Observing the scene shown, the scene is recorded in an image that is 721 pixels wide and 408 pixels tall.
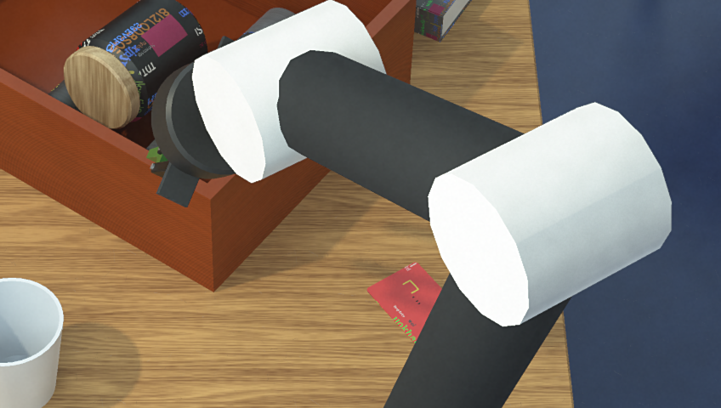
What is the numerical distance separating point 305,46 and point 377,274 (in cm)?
49.6

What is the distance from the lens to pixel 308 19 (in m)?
1.24

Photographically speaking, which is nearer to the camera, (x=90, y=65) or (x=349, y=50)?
(x=349, y=50)

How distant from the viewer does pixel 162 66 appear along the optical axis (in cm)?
169.6

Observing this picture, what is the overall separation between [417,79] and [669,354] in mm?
739

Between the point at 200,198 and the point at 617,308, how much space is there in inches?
39.65

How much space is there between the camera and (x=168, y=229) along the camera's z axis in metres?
1.65

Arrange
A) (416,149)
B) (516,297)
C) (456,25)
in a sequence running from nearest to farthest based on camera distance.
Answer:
(516,297)
(416,149)
(456,25)

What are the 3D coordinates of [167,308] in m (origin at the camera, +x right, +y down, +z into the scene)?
(-0.162, 0.088, 1.660)

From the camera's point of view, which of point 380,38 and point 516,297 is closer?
point 516,297

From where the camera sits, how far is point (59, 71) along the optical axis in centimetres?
183.3

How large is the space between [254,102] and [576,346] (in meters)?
1.30

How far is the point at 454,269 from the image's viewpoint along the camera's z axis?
1051 millimetres

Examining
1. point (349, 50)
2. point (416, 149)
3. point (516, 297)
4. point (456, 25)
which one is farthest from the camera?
point (456, 25)

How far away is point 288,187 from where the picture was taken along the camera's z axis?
67.13 inches

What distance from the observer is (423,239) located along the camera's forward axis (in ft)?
5.64

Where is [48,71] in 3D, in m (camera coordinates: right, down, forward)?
(-0.289, -0.123, 1.833)

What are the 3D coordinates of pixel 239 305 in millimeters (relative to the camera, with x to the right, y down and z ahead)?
(-102, 86, 1665)

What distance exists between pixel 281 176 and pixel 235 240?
68 millimetres

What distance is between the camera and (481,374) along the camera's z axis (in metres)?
1.14

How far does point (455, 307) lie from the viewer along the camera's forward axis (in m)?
1.11

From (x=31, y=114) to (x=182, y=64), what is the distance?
14.1 centimetres

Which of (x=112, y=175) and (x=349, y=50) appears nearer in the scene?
(x=349, y=50)
